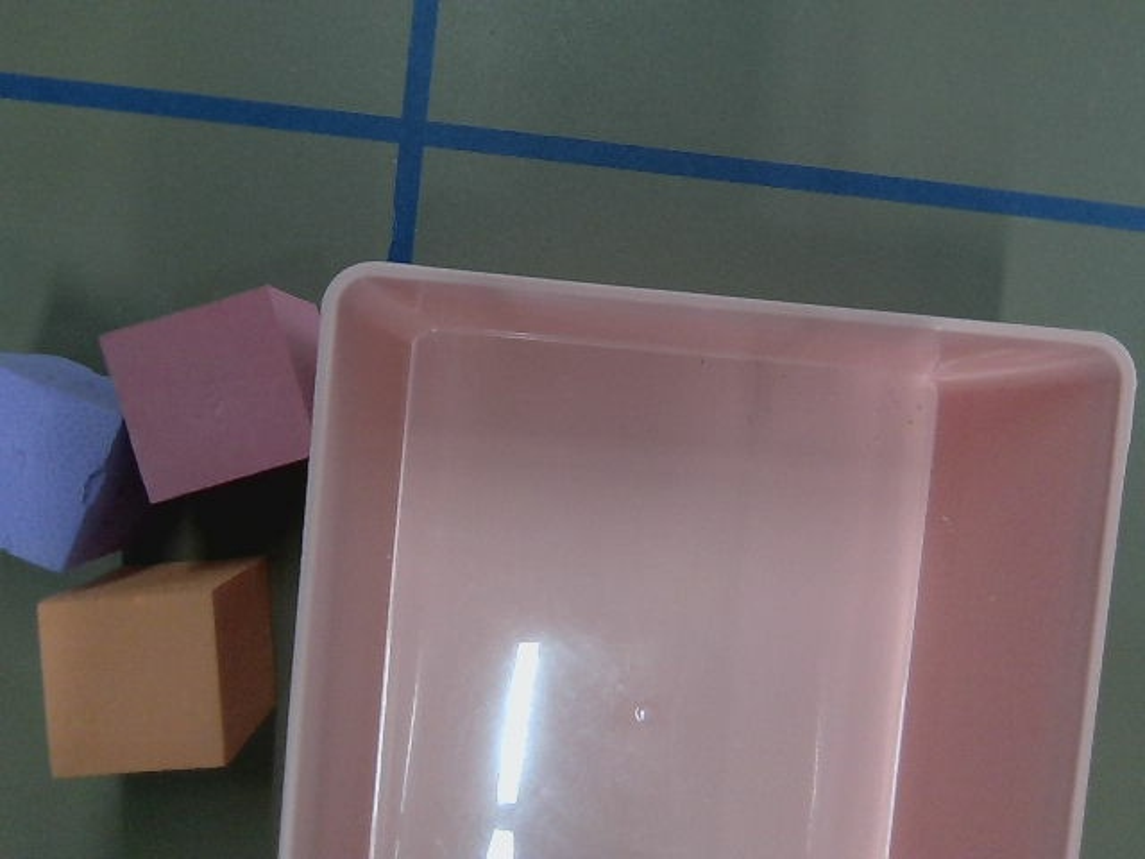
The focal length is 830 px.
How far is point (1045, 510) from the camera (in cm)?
28.7
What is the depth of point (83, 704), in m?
0.286
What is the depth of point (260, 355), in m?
0.283
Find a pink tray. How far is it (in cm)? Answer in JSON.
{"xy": [716, 593], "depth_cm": 35.1}
